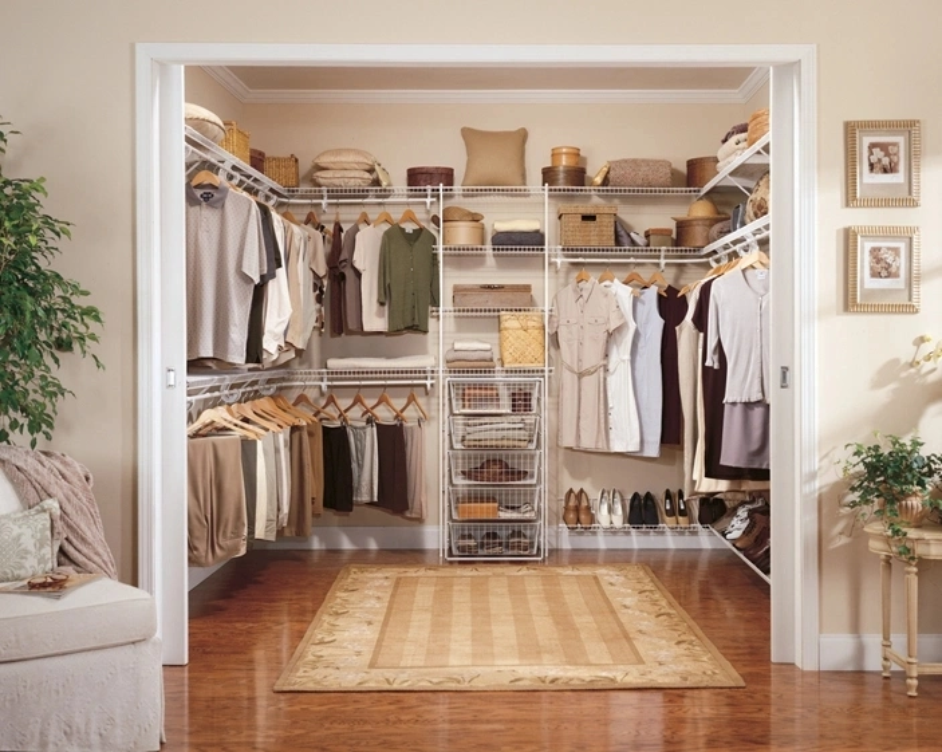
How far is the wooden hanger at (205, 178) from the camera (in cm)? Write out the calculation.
Opposite edges: (191, 181), (220, 180)
Real size across the line of sight ≈ 13.5 cm
Size in the image = √((220 − 191)² + (181 − 180)²) = 29 px
Focal length ≈ 1070 px
Depth = focal length × real size / size in the image = 1070 × 13.5 / 29 = 498.1 cm
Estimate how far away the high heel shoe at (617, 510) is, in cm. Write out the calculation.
Opposite edges: (616, 488), (618, 527)
Real size across the line of sight ≈ 24.2 cm
Size in the image = √((618 − 616)² + (527 − 488)²) = 39 px
Depth = focal length × real size / size in the image = 1070 × 24.2 / 39 = 663.9 cm
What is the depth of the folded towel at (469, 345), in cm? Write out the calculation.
Opposite edges: (452, 346), (491, 345)
Real size across the line of sight ≈ 23.3 cm
Size in the image = √((491 − 452)² + (346 − 345)²) = 39 px
Depth = focal length × real size / size in the image = 1070 × 23.3 / 39 = 639.3 cm
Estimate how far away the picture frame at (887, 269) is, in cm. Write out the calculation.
Opposite edges: (882, 226), (882, 313)
Real size across the line of sight ≈ 32.2 cm
Size in the image = 313 − 226 = 87 px
Depth = focal length × real size / size in the image = 1070 × 32.2 / 87 = 396.0 cm
